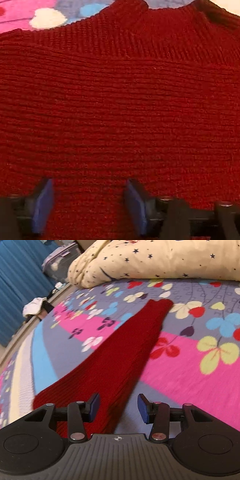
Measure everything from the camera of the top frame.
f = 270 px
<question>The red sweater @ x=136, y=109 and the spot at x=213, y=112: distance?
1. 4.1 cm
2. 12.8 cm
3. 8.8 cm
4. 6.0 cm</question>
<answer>4. 6.0 cm</answer>
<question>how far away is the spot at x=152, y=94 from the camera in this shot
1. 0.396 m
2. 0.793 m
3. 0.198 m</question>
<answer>3. 0.198 m</answer>
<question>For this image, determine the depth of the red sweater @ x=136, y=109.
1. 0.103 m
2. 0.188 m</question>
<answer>2. 0.188 m</answer>
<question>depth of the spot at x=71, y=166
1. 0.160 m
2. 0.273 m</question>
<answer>1. 0.160 m</answer>
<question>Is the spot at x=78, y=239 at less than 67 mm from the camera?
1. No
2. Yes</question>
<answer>1. No</answer>
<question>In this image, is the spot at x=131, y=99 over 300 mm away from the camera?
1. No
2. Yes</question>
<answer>1. No</answer>
